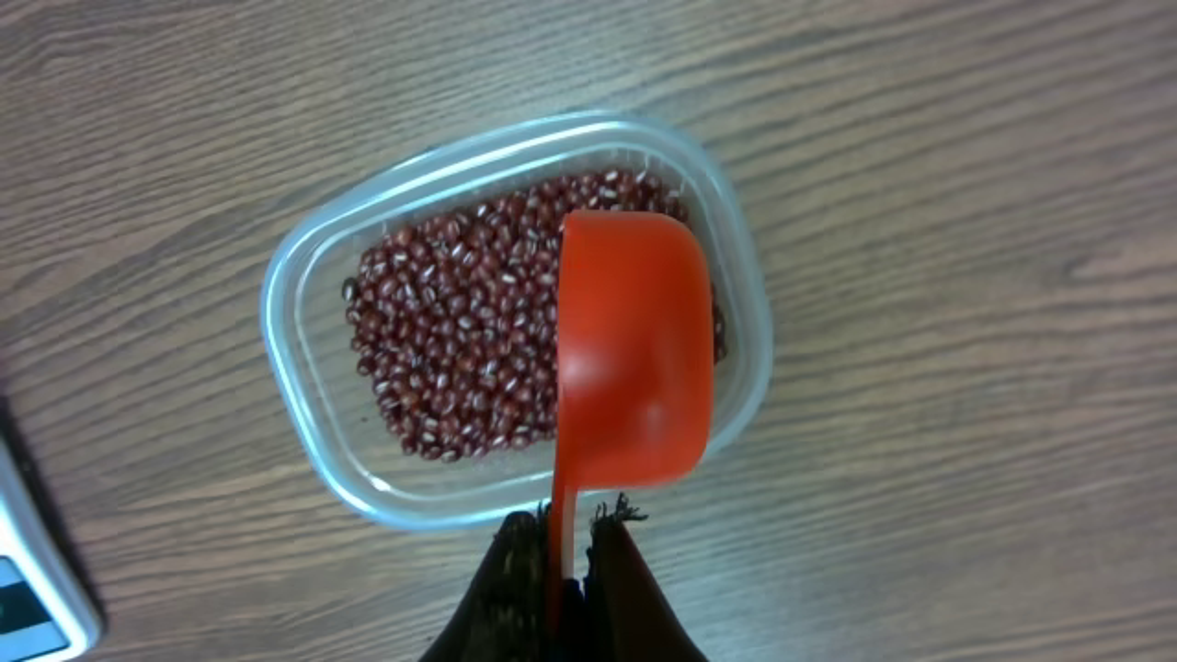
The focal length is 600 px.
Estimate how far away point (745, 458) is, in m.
0.265
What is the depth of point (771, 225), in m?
0.248
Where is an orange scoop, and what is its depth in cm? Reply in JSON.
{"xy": [635, 284], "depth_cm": 9.4}
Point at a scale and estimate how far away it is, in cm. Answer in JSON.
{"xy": [50, 626], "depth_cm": 28.1}
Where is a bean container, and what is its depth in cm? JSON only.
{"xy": [418, 495], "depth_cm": 21.7}
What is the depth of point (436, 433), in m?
0.227
